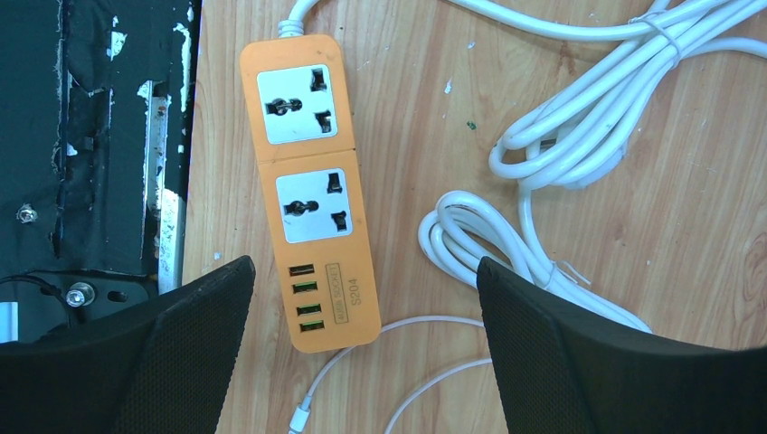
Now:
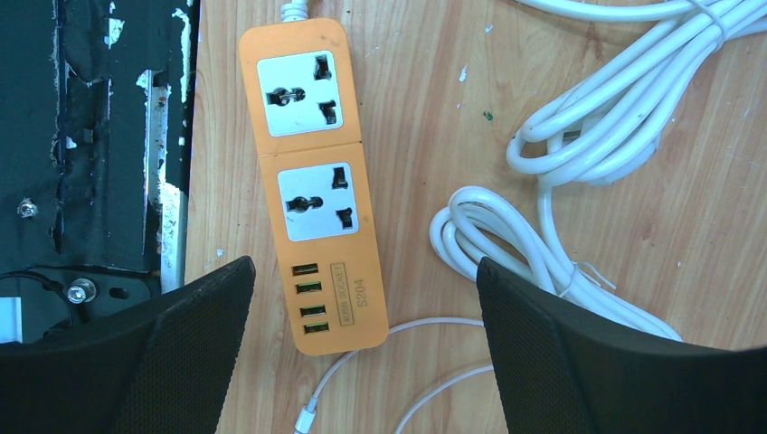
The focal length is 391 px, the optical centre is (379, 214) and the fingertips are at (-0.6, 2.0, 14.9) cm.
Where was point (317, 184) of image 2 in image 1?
[313, 189]
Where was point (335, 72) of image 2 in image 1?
[330, 84]
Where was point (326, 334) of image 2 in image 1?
[322, 331]
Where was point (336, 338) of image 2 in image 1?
[331, 336]
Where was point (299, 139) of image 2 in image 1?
[296, 147]
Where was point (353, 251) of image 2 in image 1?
[347, 252]
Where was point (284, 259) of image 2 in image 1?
[281, 261]
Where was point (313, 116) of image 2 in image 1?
[309, 125]
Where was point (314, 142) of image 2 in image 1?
[310, 149]
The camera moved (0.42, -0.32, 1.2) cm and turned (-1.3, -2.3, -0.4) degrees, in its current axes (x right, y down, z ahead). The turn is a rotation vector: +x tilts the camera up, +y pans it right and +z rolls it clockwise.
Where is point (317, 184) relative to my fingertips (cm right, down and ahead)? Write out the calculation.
Match in image 1: (313, 189)
Lens distortion: small
Without the rotation = (313, 189) rotated by (1.3, 2.3, 0.4) degrees = (329, 180)
Parallax in x = 329 - 317 = 12 px
Pixels from centre = 329 - 379 = -50 px
Depth = (focal length * move right - pixels from centre * move ahead) / parallax = (391 * 0.42 - (-50) * 1.2) / 12 = (164.22 - (-60)) / 12 = 224.22 / 12 = 18.7 cm
Right of the camera = (x - centre x) * depth / focal length = (317 - 379) * 18.7 / 391 = -3.0 cm
Down from the camera = (y - centre y) * depth / focal length = (184 - 214) * 18.7 / 391 = -1.4 cm
Offset = (right, down, depth) - fingertips = (-3.0, -1.4, 18.7) - (-0.6, 2.0, 14.9) = (-2.4, -3.4, 3.8) cm
Between the fingers? no
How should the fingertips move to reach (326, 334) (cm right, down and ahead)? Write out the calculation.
Match in image 1: (322, 331)
Lens distortion: small, but the point shifts too little to triangulate reliably
Depth ~ 19.6 cm
Right of the camera = (x - centre x) * depth / focal length = (326 - 379) * 19.6 / 391 = -2.7 cm
Down from the camera = (y - centre y) * depth / focal length = (334 - 214) * 19.6 / 391 = 6.0 cm
Offset = (right, down, depth) - fingertips = (-2.7, 6.0, 19.6) - (-0.6, 2.0, 14.9) = (-2.1, 4.0, 4.7) cm
Between the fingers? no
